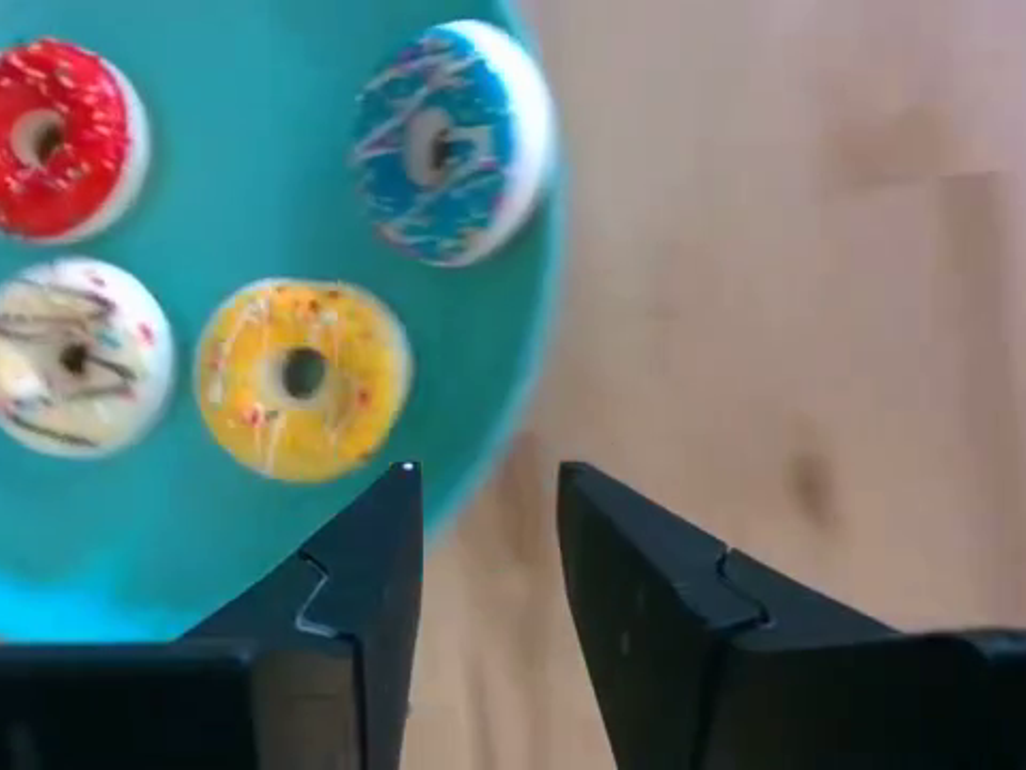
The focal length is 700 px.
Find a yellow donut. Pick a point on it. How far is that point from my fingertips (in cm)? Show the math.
Where the fingertips would meet: pixel (503, 504), depth ~ 10.9 cm
Yellow donut: pixel (304, 353), depth ~ 15.7 cm
Ahead = object depth - fingertip depth = 15.7 - 10.9 = 4.8 cm
Right of the fingertips ~ -4.0 cm
Down from the fingertips ~ -2.5 cm
Distance = sqrt(ahead**2 + right**2 + down**2) = sqrt(4.8**2 + (-4.0)**2 + (-2.5)**2) = 6.7 cm
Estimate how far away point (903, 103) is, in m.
0.16
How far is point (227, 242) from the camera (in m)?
0.17
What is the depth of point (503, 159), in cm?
13.6
